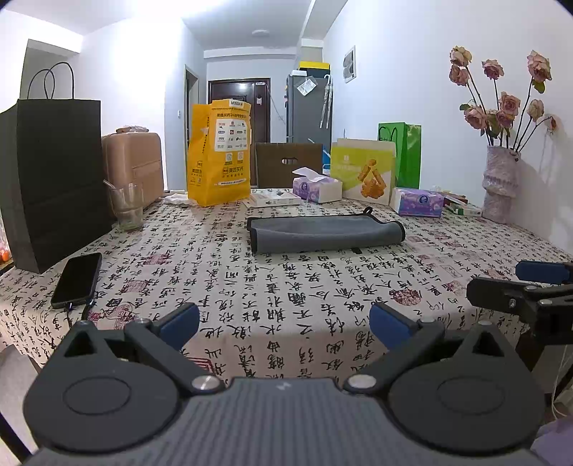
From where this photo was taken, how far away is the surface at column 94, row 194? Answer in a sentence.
The depth of the surface at column 94, row 194 is 48.7 cm.
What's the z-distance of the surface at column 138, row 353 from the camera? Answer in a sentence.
The surface at column 138, row 353 appears at a camera distance of 7.5 cm.
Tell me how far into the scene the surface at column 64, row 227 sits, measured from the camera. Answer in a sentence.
Measured from the camera, the surface at column 64, row 227 is 40.1 cm away.
